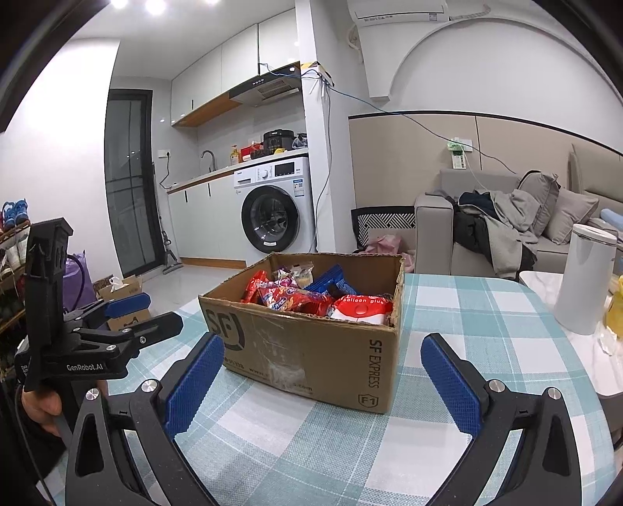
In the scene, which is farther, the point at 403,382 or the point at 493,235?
the point at 493,235

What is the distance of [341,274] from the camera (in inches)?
11.77

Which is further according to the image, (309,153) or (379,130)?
(379,130)

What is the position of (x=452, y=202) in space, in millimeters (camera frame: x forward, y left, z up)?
(1305, -816, 422)

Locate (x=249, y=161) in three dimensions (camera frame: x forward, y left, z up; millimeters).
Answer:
(1782, 608, 899)

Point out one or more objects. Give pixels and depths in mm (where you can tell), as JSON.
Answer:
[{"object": "smooth white bin", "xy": [584, 278]}, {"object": "snacks", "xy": [312, 298], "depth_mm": 212}]

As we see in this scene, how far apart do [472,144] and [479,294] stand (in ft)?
6.290

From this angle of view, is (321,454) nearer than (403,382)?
Yes

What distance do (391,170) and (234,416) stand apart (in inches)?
83.81

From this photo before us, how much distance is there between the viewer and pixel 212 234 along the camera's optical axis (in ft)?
7.604

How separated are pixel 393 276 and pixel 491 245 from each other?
100.1 cm

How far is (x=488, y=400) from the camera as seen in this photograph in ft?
0.181

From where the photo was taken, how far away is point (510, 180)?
4.667 feet

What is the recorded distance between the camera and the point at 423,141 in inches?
67.86

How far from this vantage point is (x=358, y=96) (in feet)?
5.897

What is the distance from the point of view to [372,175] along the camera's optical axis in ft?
6.609

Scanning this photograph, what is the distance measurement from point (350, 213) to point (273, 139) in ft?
3.276

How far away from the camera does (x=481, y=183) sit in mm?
1529
